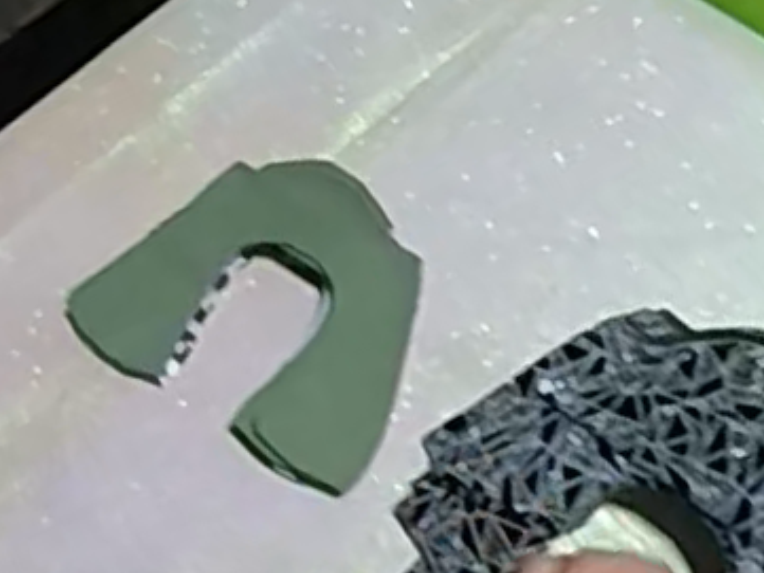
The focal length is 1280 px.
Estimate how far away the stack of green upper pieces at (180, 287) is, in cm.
65.6
